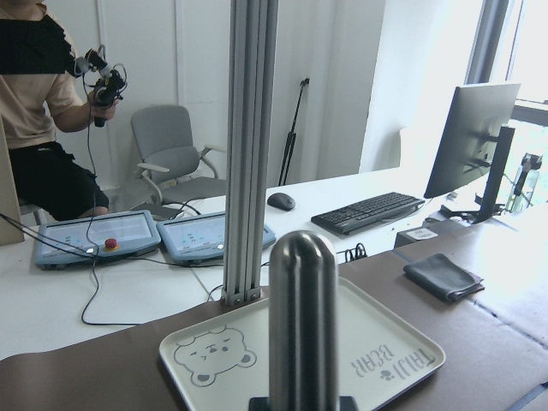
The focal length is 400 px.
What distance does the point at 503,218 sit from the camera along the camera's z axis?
1265 mm

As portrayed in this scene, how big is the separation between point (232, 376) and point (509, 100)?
1348 millimetres

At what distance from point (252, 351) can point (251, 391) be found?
7.9 cm

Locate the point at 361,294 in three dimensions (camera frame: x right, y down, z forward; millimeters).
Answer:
(172, 172, 785)

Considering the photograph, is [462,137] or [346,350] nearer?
[346,350]

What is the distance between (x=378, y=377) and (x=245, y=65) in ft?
1.636

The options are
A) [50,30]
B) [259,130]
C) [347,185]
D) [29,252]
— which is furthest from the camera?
[347,185]

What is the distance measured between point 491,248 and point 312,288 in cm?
109.6

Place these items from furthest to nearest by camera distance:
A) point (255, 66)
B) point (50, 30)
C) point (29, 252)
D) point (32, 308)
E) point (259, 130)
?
point (50, 30), point (29, 252), point (32, 308), point (259, 130), point (255, 66)

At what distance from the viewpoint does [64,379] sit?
0.538 m

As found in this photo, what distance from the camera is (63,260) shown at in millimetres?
951

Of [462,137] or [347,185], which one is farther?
[347,185]

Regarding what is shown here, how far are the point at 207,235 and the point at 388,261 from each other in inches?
19.65

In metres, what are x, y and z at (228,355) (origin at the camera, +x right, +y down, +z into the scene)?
(-0.071, 0.226, 0.608)

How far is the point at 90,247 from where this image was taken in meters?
1.010

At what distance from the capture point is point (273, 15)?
567 millimetres

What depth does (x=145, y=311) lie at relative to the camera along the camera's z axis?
2.697 feet

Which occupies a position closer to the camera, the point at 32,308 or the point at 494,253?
the point at 32,308

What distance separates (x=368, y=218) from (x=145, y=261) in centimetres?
72.1

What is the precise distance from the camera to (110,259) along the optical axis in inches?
39.14

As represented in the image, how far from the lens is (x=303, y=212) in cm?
141.5

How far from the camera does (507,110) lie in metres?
1.393

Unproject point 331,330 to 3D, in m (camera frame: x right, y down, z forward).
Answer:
(0.016, 0.034, 0.112)
